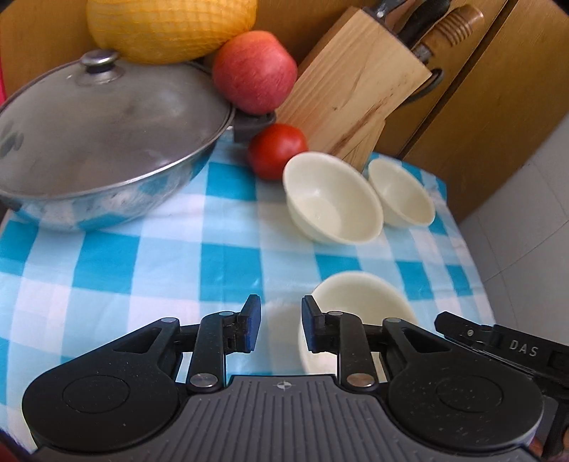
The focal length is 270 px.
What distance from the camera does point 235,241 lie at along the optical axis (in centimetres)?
24.5

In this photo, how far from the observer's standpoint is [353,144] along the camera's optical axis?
312mm

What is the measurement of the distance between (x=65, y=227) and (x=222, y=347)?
17.2cm

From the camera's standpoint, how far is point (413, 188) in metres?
0.360

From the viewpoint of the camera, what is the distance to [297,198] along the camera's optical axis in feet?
0.934

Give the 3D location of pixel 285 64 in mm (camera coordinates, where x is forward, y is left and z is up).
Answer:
(198, -2, 155)

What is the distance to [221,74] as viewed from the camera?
197mm

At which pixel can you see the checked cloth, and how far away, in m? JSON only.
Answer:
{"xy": [106, 263], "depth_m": 0.186}

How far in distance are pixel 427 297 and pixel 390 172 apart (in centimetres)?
18.3

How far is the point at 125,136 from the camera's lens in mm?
149

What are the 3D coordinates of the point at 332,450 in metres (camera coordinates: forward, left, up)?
(0.039, -0.009, -0.040)

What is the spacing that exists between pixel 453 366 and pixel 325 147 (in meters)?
0.305

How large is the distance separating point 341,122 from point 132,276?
0.904ft

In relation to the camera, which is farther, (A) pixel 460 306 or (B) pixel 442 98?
(B) pixel 442 98

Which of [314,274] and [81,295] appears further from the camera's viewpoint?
[314,274]

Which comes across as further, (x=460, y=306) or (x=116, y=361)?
(x=460, y=306)

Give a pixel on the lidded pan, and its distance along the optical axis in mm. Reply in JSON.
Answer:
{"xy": [106, 142], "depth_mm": 142}

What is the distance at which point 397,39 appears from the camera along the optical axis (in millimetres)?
198

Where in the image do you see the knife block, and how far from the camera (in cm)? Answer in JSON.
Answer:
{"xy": [355, 89], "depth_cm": 25.4}

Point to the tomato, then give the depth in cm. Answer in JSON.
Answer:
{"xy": [277, 149], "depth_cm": 26.7}

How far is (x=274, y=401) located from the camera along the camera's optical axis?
54mm
